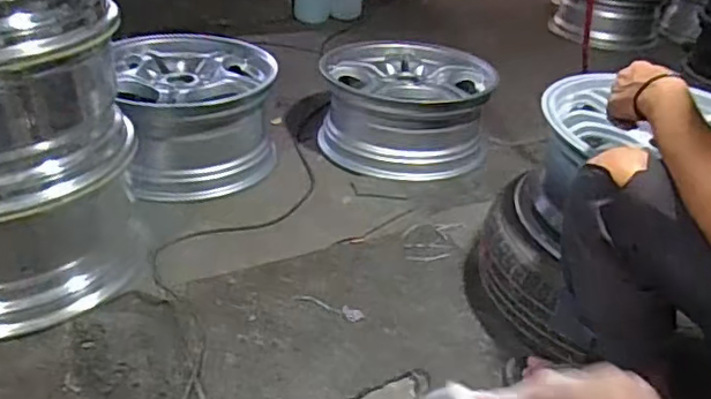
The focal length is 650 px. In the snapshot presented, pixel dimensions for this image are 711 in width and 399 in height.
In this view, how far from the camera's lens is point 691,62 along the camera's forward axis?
91.03 inches

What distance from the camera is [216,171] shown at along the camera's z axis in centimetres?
145.5

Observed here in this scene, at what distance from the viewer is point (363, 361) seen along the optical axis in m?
1.050

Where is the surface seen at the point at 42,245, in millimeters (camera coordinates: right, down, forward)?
(-530, 77, 1103)

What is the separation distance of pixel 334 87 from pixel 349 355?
0.763 m

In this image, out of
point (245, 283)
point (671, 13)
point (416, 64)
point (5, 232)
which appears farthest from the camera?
point (671, 13)

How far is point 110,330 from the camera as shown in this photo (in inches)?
42.11

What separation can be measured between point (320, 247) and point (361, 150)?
1.282 ft

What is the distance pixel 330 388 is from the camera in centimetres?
100.3

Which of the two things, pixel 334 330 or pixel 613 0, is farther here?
pixel 613 0

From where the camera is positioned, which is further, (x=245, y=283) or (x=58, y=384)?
(x=245, y=283)

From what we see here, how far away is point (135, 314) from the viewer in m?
1.109

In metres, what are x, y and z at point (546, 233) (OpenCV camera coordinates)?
(0.316, 0.056, 1.078)

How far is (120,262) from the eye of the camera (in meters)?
1.233

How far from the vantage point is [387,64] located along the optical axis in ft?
5.565

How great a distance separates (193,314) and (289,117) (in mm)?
806

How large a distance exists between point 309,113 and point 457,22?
3.679ft

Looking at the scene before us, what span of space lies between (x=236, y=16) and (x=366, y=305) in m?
1.624

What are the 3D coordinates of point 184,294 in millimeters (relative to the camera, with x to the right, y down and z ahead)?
(-307, 171, 1169)

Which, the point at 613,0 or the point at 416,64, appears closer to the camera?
the point at 416,64

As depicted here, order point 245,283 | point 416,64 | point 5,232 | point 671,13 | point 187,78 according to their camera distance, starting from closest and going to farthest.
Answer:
point 5,232 < point 245,283 < point 187,78 < point 416,64 < point 671,13

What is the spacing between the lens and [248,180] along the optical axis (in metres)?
1.493

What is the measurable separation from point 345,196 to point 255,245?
10.11 inches
